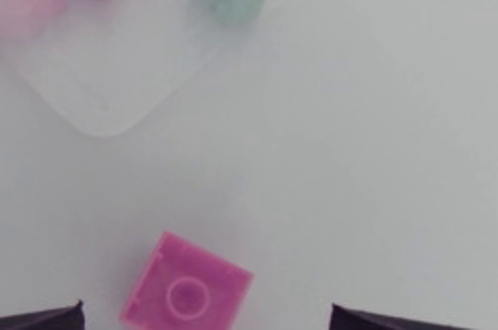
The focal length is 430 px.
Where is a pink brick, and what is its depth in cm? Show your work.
Location: (188, 291)
Opposite edges: (142, 277), (232, 320)
Apparent size = sqrt((232 - 142)^2 + (320 - 277)^2) = 100 px
True size: about 3.0 cm
Depth = focal length * true size / apparent size = 430 * 3.0 / 100 = 12.9 cm
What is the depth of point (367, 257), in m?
0.165
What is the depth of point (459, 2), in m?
0.253
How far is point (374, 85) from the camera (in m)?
0.200
